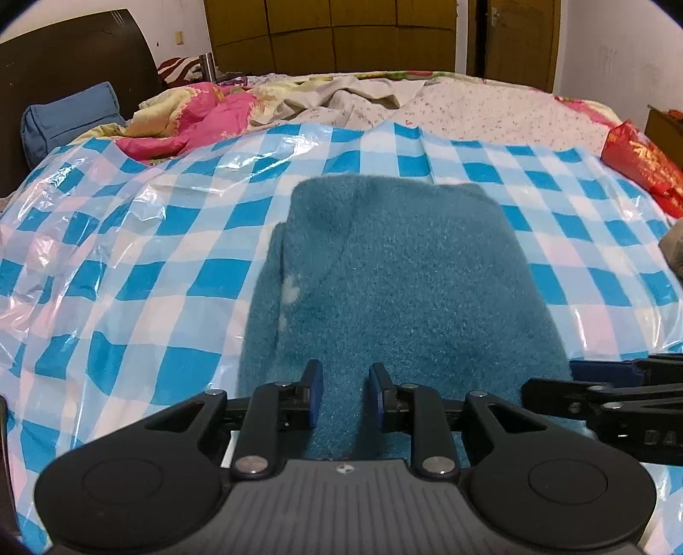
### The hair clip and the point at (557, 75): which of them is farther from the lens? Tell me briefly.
This photo doesn't show any hair clip.

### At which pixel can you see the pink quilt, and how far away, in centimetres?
(201, 115), 60.1 centimeters

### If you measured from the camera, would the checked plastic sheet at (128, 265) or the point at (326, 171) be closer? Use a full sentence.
Comparing how far the checked plastic sheet at (128, 265) and the point at (326, 171) are from the camera, the nearer is the checked plastic sheet at (128, 265).

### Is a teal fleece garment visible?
Yes.

